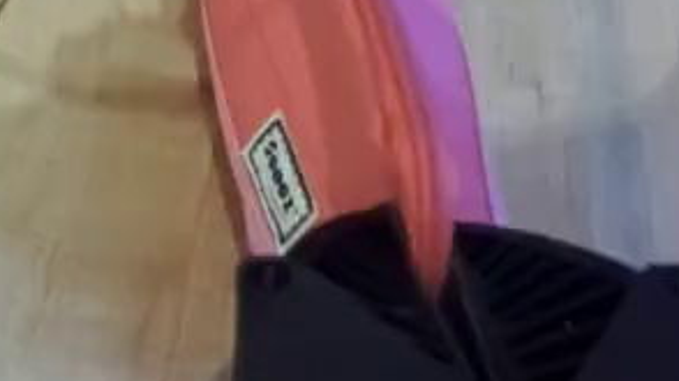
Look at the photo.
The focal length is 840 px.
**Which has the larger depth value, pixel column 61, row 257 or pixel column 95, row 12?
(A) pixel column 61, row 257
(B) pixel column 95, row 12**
(B)

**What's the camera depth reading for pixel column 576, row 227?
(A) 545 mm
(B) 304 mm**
(B)

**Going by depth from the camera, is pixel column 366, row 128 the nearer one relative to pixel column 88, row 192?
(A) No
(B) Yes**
(B)

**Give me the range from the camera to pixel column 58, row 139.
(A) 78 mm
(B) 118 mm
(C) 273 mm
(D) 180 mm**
(C)

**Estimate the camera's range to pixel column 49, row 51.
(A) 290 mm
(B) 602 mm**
(A)

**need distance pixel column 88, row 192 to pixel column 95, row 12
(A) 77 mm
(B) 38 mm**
(A)

